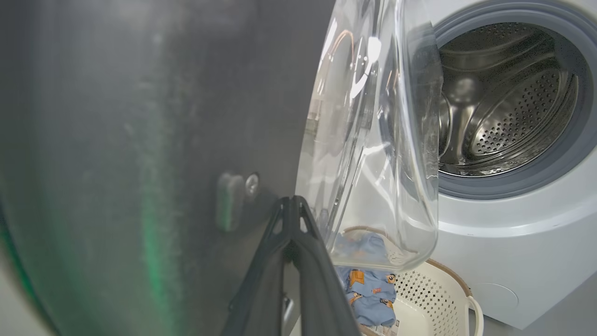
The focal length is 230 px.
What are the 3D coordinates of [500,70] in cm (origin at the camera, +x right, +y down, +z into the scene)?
(49.5, -22.5, 52.9)

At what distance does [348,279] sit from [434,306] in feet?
0.76

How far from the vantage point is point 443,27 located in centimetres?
33.3

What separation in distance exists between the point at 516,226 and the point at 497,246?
0.168ft

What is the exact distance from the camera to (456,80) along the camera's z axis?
1.904ft

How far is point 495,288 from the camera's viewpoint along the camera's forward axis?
461 millimetres

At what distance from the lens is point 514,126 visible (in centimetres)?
57.2

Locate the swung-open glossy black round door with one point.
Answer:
(140, 139)

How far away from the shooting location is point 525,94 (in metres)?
0.53

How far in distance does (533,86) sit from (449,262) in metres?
0.47

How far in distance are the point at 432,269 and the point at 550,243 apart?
210 millimetres

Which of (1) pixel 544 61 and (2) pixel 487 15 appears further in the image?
(1) pixel 544 61

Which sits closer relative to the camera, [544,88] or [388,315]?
[388,315]

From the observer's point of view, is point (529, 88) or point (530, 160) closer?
point (530, 160)

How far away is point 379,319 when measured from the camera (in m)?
0.40

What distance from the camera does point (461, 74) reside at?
1.870 feet

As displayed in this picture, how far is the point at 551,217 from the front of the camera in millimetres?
369

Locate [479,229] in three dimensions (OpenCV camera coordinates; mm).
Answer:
(361, 129, 438)
